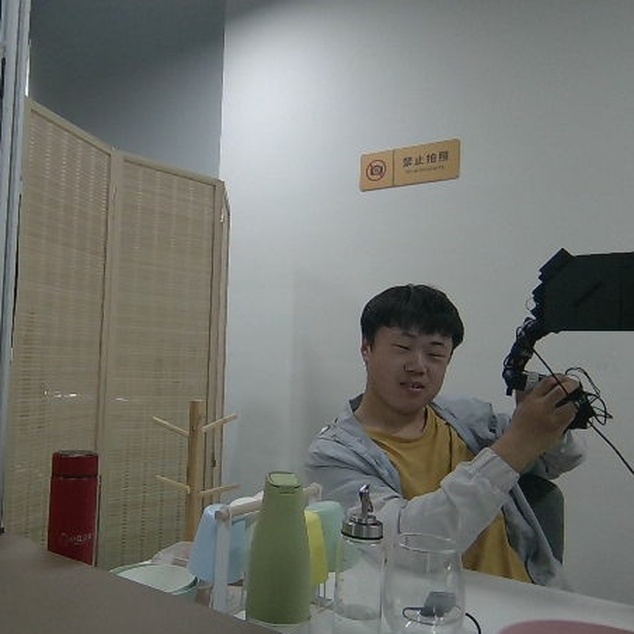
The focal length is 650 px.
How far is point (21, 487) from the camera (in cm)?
153.3
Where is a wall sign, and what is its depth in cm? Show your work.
Position in the image: (431, 162)
Edge pixels: (360, 171), (459, 158)
Size in pixels = √((459 − 360)² + (171 − 158)²) = 100 px
Actual size ≈ 38.5 cm
Depth = focal length × actual size ÷ size in pixels = 650 × 38.5 ÷ 100 = 250.2 cm
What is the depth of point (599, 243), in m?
2.140
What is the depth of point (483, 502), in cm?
116.3
